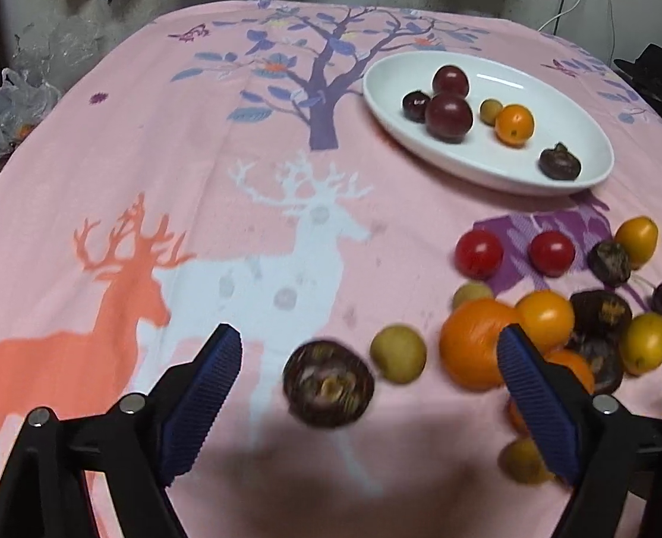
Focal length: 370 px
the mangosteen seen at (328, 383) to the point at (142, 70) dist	0.438 m
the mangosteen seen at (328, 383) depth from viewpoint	0.156 m
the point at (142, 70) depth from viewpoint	0.371 m
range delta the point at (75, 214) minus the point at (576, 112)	-0.084 m
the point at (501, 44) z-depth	0.488 m
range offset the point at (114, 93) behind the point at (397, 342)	0.169 m
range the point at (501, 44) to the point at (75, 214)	0.647 m
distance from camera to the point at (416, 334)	0.170 m
